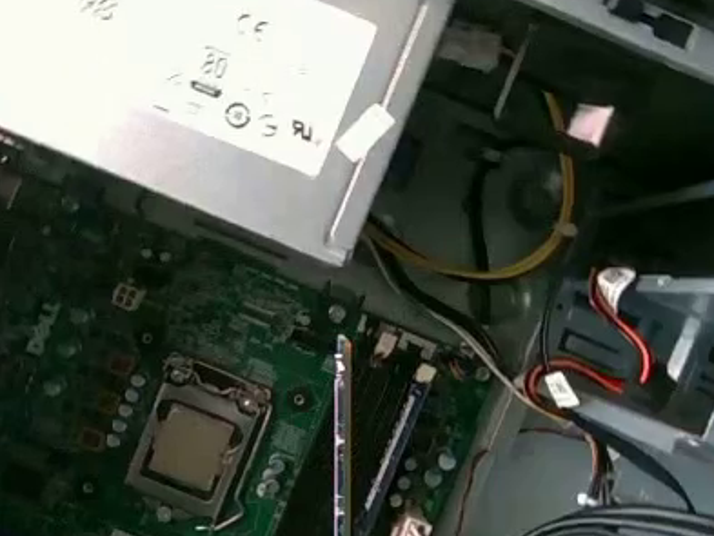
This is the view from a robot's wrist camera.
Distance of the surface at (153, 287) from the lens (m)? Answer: approximately 0.324 m
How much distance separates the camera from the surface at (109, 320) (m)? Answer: approximately 0.320 m
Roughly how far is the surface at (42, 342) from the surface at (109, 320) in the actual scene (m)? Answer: approximately 0.032 m
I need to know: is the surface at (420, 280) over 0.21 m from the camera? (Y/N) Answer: Y
